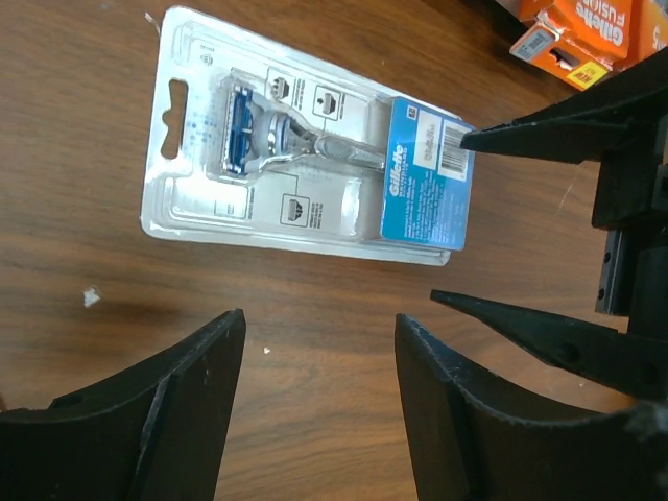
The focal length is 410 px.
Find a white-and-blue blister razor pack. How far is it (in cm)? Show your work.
Position in the image: (303, 156)
Endpoints: (300, 250), (321, 59)
Apparent span = √((321 - 300)² + (250 - 59)²) = 192 px
Physical span ≈ 10.5 cm
Depth = focal length · physical span / apparent span = 410 · 10.5 / 192 = 22.4 cm
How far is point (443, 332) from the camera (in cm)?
29.2
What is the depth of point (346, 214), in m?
0.236
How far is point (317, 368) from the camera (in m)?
0.236
